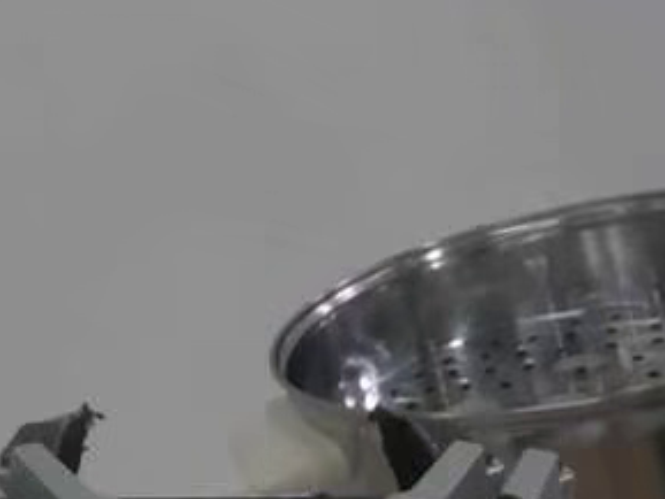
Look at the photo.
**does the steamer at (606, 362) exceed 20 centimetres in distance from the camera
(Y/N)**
Y.

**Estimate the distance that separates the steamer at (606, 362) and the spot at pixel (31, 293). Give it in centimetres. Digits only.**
45.5

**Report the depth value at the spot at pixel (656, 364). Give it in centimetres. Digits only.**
46.4

